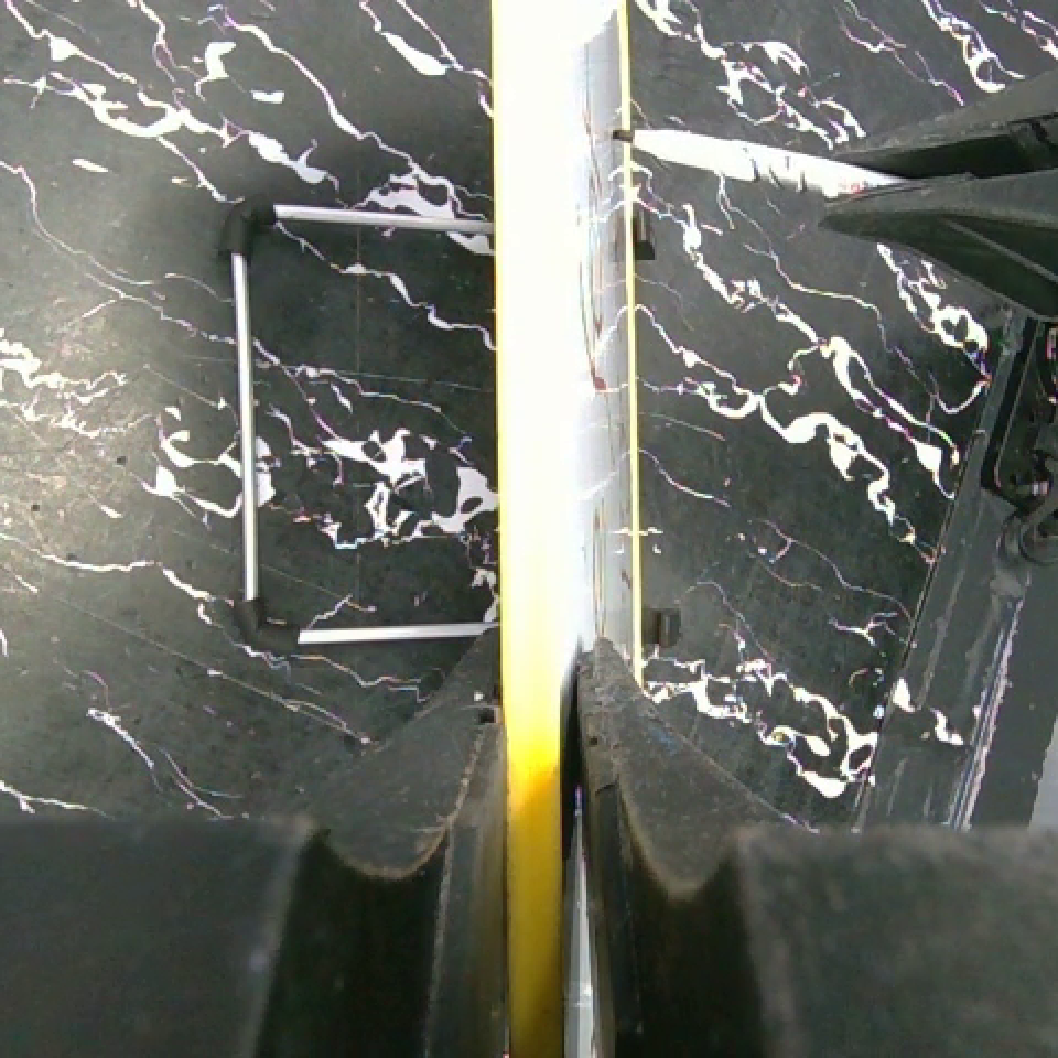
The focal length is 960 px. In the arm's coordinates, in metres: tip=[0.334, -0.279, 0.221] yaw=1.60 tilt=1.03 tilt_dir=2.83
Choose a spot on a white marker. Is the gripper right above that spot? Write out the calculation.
White marker: at (794, 170)
Spot straight below the gripper: (266, 621)
Gap right in the image ≈ 0.118 m
Gap up in the image ≈ 0.131 m
Image right, in the arm's axes = (cos(yaw), sin(yaw)) = (cos(1.60), sin(1.60)) = (-0.029, 1.000)
Image up, in the arm's axes = (-sin(yaw), cos(yaw)) = (-1.000, -0.029)
Move = gap right · image right + gap up · image up = 0.118 · (-0.029, 1.000) + 0.131 · (-1.000, -0.029) = (-0.134, 0.114) m
Target = tip + move = (0.334, -0.279) + (-0.134, 0.114) = (0.200, -0.165) m
Distance to move = √((-0.134)² + 0.114²) = 0.176 m
Lined up (within 0.02 m)? 0.176 ≥ 0.02, so no
